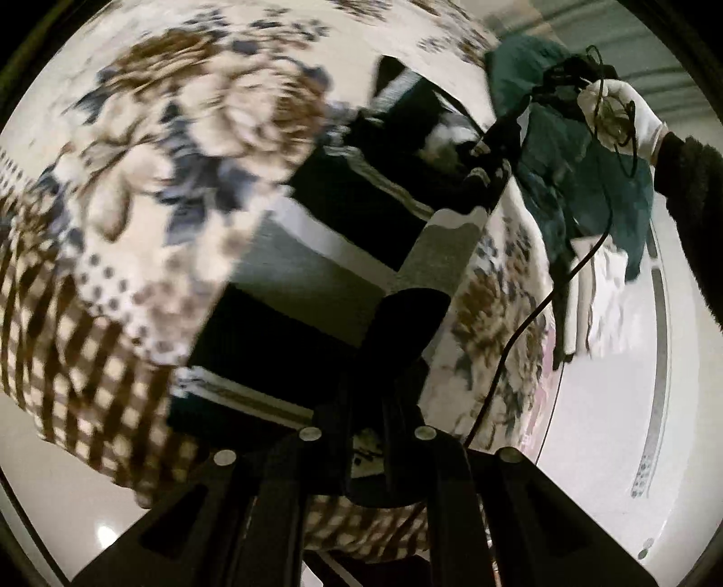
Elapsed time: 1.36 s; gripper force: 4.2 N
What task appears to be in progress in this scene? A striped garment appears to be being arranged or folded on a bed.
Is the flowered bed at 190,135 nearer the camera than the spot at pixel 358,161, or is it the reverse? The flowered bed at 190,135.
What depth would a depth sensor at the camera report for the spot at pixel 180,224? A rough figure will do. 7 in.
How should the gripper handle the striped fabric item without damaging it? Grip gently and avoid pulling hard
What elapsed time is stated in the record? 1.36 s
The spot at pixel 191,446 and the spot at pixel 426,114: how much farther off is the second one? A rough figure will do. 7 in.
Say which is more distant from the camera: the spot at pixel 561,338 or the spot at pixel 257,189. The spot at pixel 561,338.
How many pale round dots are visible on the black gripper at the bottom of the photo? Four
